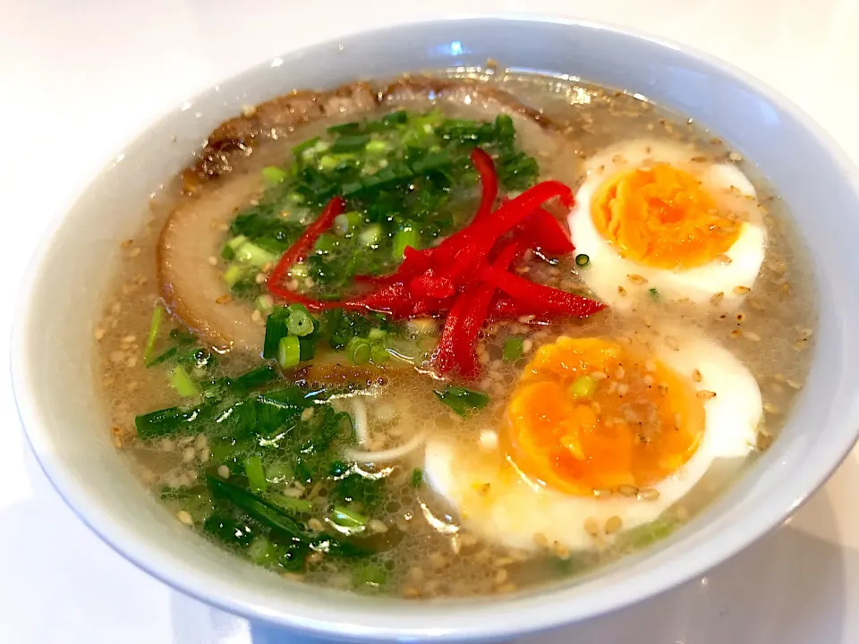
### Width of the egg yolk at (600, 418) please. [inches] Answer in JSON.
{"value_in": 1.3}

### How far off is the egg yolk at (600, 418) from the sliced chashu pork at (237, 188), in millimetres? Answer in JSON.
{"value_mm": 100}

